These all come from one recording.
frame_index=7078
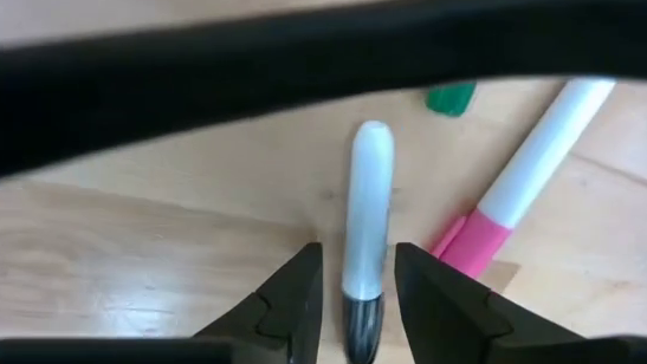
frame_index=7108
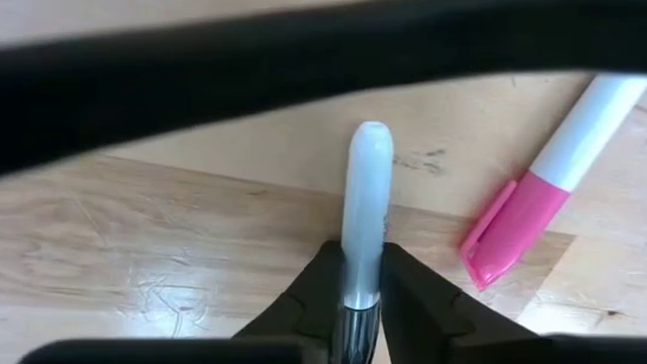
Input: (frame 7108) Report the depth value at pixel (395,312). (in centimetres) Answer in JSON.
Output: {"value_cm": 8.5}
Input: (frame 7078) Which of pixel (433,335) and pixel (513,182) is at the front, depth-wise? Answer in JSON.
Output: {"value": "pixel (433,335)"}
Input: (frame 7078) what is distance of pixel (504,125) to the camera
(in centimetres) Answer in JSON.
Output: {"value_cm": 10.7}
